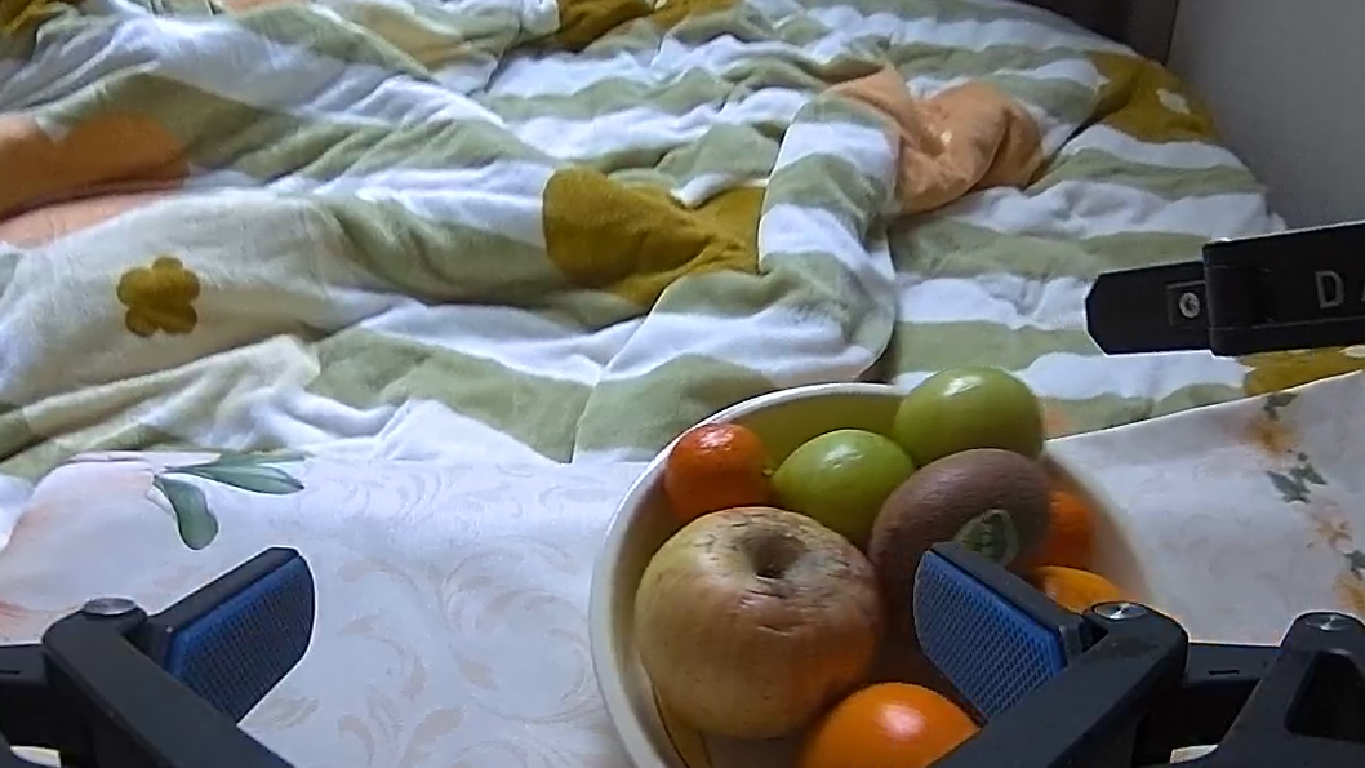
**Estimate the width of the yellowish apple: is it above 0.04 m? Write 1 for yes and 0 for no.**
1

**In this wrist photo, which way must the flowered cloth near (421, 599) be shifted sideways to sit at the horizontal centre?**
right

**The orange near (879, 741) is the destination. Which way should the white bowl near (614, 606) be pushed: left or right?**
right

**Which way along the image's horizontal axis does the yellowish apple need to go to meet the flowered cloth near (421, 599)? Reply with left or right.**
left

**Which way across the photo must the kiwi be dragged so that it reaches the white bowl near (614, 606)? Answer right or left.**
left

**To be placed on the flowered cloth near (421, 599), does the orange near (879, 741) have to go down or up in the frame?**
up

